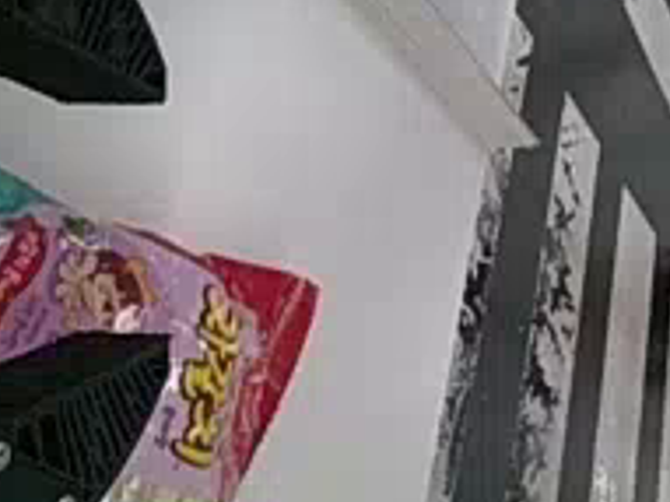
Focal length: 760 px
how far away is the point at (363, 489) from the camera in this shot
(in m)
0.51
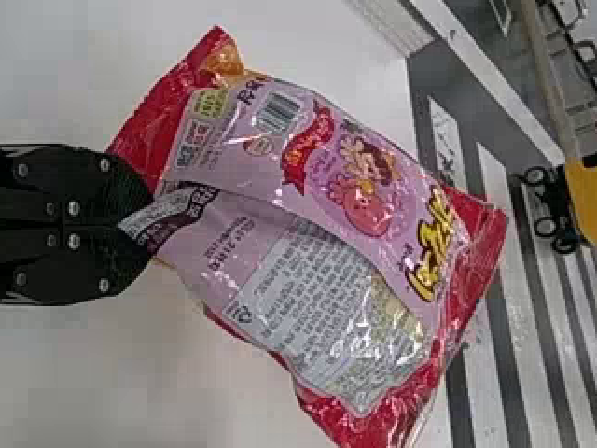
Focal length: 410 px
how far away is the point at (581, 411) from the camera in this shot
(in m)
3.26
